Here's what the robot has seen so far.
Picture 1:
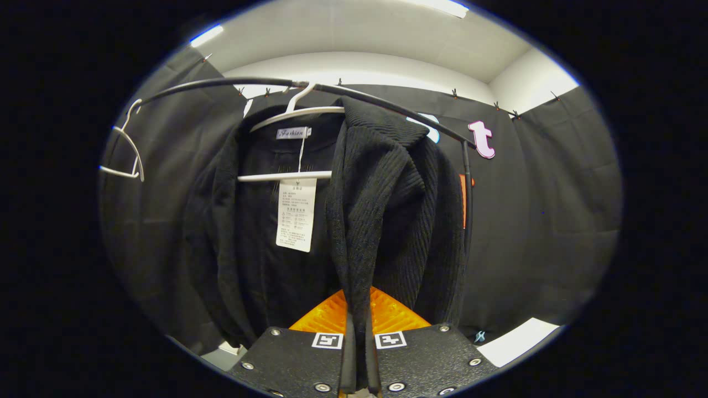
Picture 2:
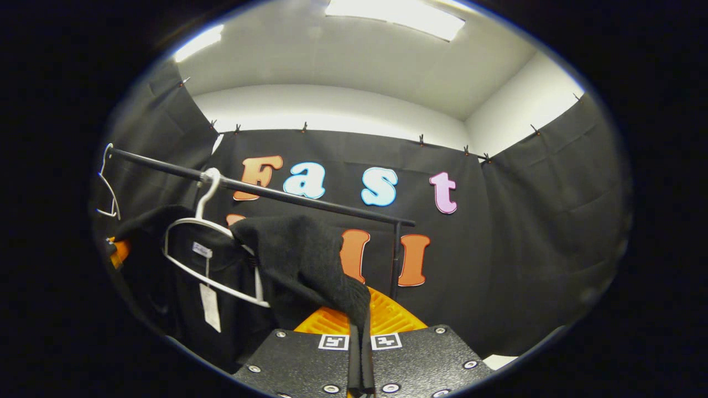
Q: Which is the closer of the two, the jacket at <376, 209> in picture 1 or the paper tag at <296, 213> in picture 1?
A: jacket
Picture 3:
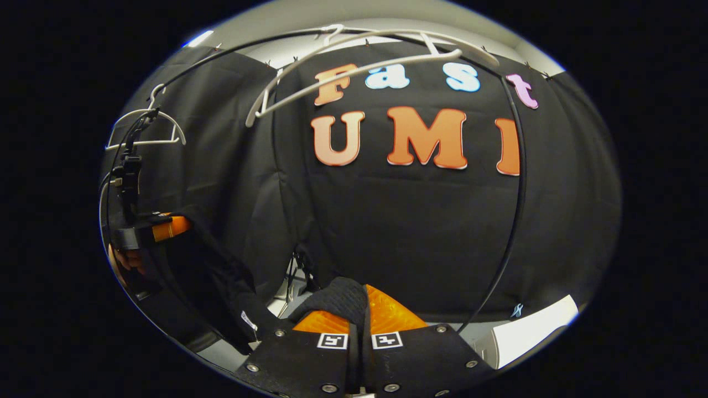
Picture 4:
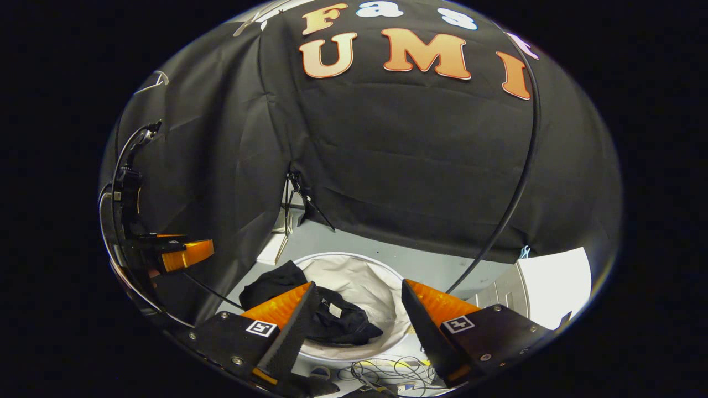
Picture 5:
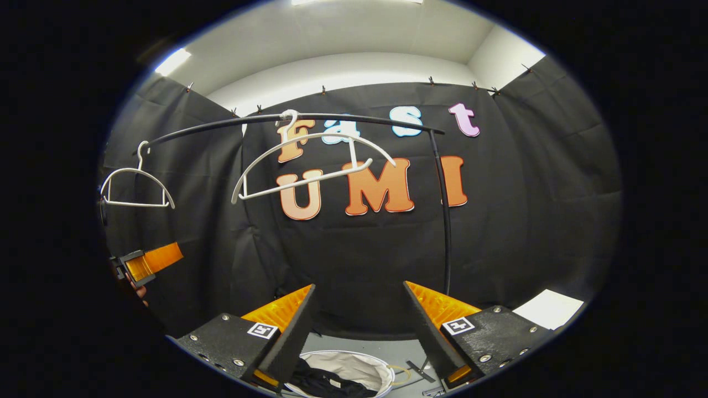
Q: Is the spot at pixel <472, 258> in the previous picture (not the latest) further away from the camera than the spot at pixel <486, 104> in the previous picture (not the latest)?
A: yes
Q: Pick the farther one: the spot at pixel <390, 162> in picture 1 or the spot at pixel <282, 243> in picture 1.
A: spot at pixel <282, 243> in picture 1
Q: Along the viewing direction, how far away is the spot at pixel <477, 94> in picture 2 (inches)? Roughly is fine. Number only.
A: 54
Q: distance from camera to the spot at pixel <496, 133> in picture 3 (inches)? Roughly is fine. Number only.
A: 22
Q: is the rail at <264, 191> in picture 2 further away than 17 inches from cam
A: no
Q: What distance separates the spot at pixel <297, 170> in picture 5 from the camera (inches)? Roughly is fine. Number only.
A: 43
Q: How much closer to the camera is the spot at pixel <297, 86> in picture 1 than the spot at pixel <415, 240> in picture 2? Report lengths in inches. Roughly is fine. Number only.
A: 24
